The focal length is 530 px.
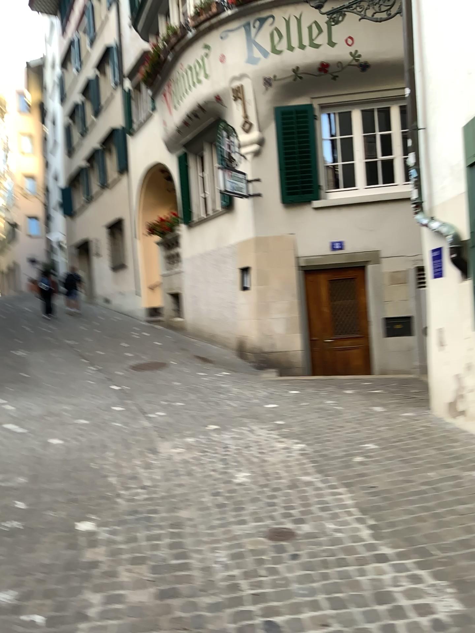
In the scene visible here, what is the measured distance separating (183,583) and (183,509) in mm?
809

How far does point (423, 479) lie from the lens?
3.44 meters

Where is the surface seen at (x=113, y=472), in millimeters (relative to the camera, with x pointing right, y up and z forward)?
(-919, -1220, 3971)

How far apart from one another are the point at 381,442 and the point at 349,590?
7.07ft

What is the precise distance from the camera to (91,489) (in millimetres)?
3654

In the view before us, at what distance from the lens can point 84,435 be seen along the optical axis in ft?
15.8

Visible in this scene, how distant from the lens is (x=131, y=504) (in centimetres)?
338

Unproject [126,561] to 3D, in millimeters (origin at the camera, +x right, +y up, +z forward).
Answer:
(-558, -1274, 2680)

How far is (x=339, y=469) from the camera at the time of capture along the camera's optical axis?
3.77m

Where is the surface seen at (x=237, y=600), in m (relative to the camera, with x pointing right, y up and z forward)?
(0.00, -1.28, 2.33)

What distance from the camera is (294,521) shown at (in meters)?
2.99

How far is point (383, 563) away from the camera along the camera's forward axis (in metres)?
2.47

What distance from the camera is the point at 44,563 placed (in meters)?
2.67

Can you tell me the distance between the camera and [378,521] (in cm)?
289
